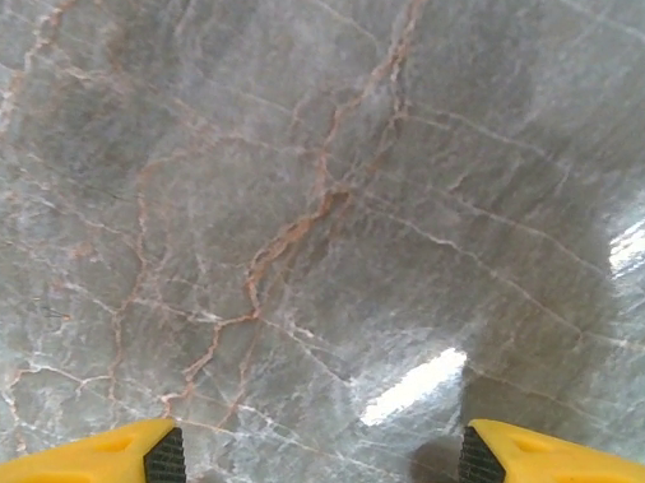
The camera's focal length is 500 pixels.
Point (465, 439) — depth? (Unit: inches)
3.5 inches.
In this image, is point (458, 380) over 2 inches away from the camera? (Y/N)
Y.
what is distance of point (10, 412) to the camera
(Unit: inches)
4.8 inches.
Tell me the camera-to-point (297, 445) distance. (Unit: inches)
4.2 inches.
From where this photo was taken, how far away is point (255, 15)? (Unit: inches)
3.0 inches.
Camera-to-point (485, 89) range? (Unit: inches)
2.9 inches.
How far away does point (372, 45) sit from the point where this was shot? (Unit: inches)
3.0 inches.
